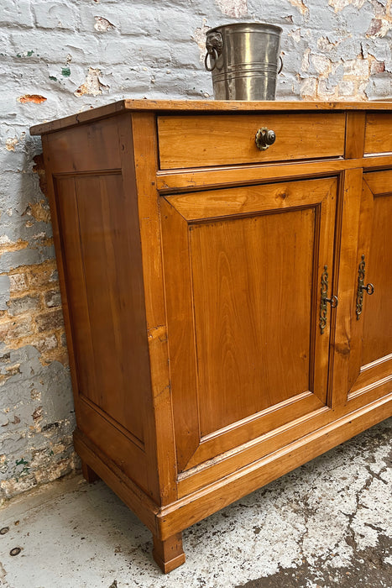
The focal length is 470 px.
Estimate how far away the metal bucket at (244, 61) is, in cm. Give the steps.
Edges: (204, 61), (282, 61)
Real size ≈ 25.2 cm
Apparent size = 282 - 204 = 78 px
Depth = focal length * real size / apparent size = 470 * 25.2 / 78 = 151.8 cm
